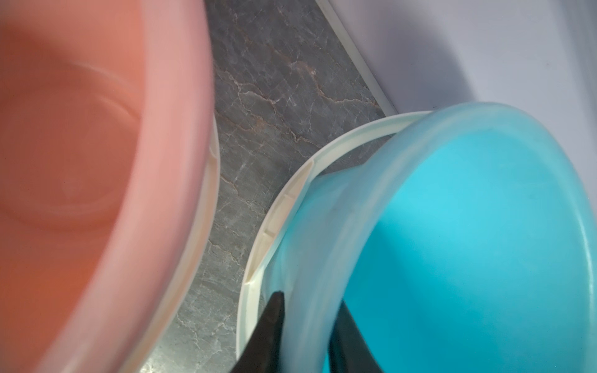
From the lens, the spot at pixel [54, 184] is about 17.3 centimetres away.
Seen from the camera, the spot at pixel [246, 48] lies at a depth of 23.0 centimetres.
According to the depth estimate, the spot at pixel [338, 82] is 27.3 centimetres from the camera.
